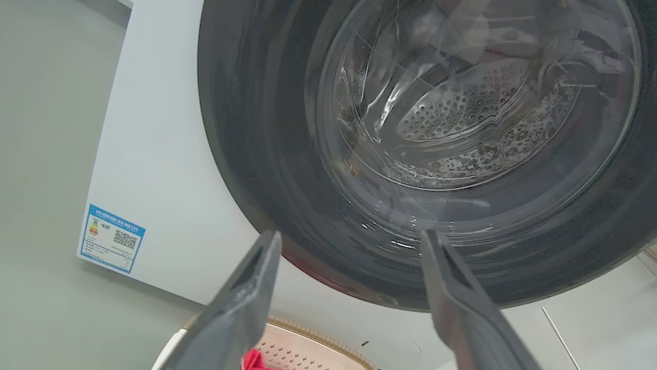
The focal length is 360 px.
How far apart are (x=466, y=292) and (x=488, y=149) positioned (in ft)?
1.198

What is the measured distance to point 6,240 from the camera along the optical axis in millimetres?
502

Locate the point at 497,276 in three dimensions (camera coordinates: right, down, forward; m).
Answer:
(0.215, 0.115, 0.430)

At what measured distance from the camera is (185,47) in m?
0.344

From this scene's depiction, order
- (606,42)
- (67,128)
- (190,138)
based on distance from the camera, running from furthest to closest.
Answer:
(67,128)
(190,138)
(606,42)

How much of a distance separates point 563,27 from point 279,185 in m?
0.300

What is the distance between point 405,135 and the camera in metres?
0.411

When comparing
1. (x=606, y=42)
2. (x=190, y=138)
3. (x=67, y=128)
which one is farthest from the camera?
(x=67, y=128)

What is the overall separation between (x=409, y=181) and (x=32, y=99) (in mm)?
730

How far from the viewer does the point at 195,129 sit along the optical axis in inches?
15.22

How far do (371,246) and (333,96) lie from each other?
0.583 ft

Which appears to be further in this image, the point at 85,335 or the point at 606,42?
the point at 85,335

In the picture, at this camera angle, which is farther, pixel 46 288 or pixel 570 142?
pixel 46 288

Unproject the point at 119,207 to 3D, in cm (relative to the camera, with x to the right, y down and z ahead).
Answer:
(-26.2, 2.9, 45.9)

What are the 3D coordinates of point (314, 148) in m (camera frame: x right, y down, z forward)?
(-0.013, -0.038, 0.390)

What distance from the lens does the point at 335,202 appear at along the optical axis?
1.354 ft

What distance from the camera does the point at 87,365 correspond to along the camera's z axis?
0.445 meters

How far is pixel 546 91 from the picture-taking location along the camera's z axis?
1.162 feet

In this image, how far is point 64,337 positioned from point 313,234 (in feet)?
1.190

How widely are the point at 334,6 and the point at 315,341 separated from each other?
40.1 cm

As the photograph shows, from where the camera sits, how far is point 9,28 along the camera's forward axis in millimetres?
805

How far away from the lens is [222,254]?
0.485 meters

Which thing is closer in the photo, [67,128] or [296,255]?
[296,255]
